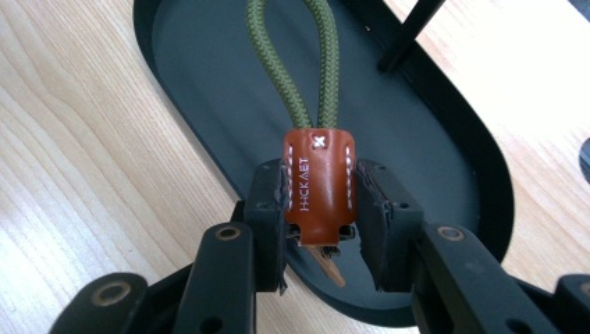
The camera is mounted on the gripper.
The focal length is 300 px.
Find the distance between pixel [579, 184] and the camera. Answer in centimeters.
approx. 23 cm
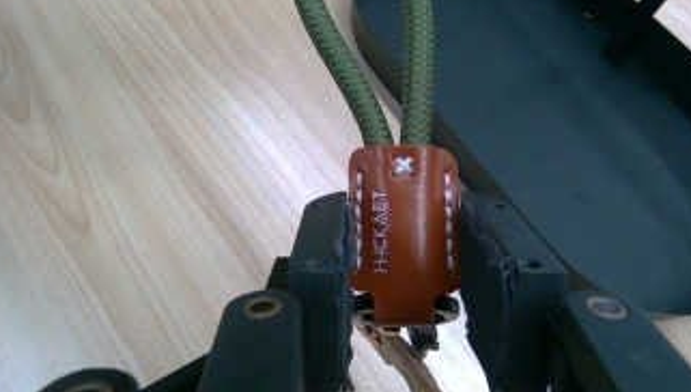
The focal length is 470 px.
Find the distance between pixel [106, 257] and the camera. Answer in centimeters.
approx. 25 cm
